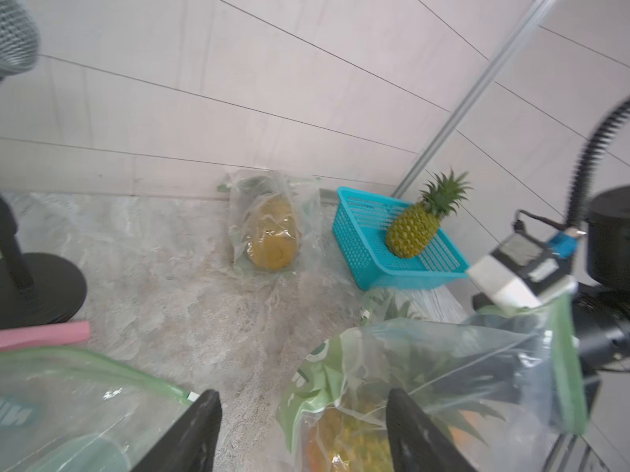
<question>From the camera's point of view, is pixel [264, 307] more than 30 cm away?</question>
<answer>yes</answer>
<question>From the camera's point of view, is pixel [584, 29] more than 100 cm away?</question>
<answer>no</answer>
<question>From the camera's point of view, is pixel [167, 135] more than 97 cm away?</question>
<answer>no</answer>
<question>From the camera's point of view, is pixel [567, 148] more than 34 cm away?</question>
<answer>yes</answer>
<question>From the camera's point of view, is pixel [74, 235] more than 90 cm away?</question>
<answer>no</answer>
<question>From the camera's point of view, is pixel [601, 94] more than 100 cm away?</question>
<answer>no</answer>
